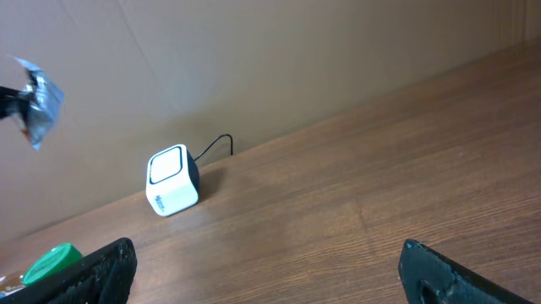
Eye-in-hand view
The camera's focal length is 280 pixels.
### So is the green lid left of the fingers, or right of them?
The side of the gripper that the green lid is on is the left.

### In the wrist camera, up or down from the end effector centerline, how far is the green lid? Answer in millimetres.
According to the wrist camera, the green lid sits relative to the claw's center line at 214 mm down.

